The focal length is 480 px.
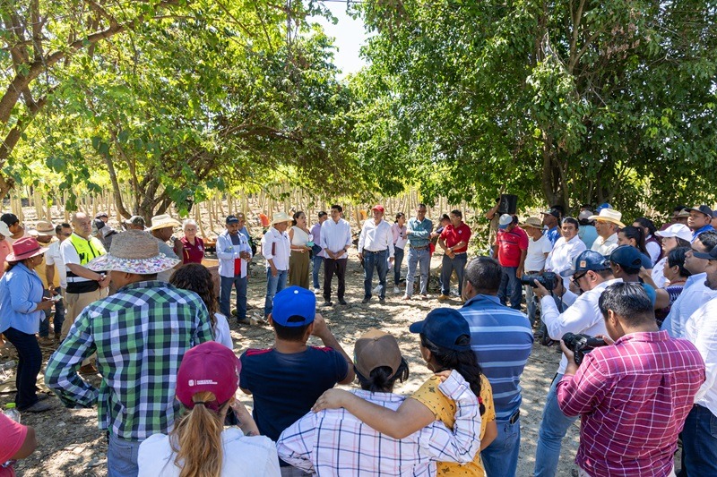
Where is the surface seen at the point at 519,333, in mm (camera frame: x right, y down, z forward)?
(893, 527, 2689)

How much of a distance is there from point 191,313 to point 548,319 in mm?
2225

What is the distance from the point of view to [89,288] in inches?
235

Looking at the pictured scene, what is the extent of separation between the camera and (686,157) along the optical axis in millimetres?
7457

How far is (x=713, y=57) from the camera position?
24.5ft

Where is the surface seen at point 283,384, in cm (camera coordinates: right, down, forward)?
(-35, 67, 223)

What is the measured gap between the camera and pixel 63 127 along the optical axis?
6.17m

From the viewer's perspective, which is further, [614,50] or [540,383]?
[614,50]

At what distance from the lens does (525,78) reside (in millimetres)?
8617

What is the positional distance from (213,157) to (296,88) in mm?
2421

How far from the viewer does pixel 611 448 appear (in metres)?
2.34

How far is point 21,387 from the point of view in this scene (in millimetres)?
4734

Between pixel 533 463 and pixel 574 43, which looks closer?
pixel 533 463

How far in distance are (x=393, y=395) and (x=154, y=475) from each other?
88cm

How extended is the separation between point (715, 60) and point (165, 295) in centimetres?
863

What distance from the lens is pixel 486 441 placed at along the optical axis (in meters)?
2.26

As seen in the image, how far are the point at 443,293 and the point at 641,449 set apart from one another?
7.08 meters

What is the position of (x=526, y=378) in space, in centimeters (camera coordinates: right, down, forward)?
(199, 165, 573)

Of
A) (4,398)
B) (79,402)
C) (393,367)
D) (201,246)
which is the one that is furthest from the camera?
(201,246)

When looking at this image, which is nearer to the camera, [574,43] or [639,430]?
[639,430]

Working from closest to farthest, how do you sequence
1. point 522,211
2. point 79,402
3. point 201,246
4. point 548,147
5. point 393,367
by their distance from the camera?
point 393,367, point 79,402, point 201,246, point 548,147, point 522,211

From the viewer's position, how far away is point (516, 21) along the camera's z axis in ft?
25.5

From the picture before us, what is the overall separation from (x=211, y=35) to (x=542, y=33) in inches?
215
